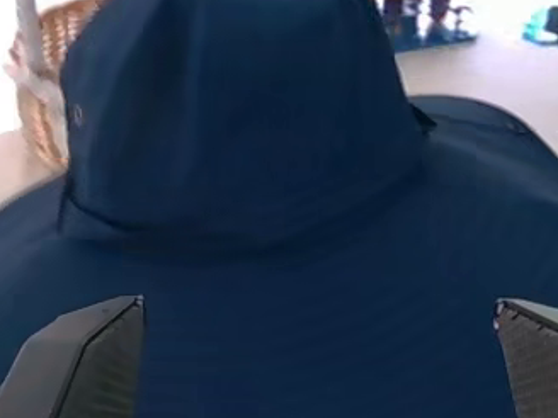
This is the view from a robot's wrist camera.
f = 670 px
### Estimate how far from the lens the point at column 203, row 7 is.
25.8 cm.

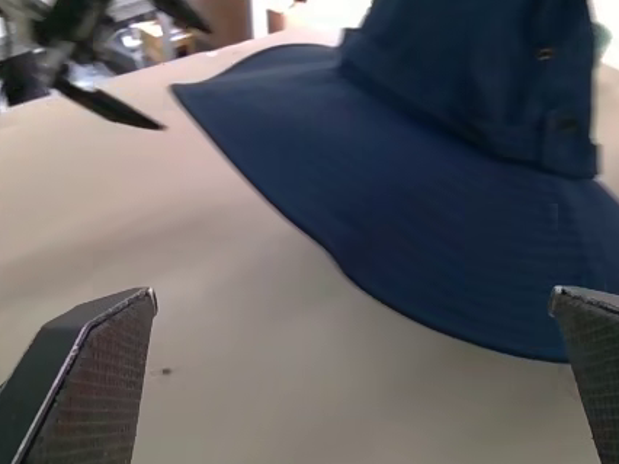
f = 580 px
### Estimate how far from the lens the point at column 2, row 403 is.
6.2 cm.

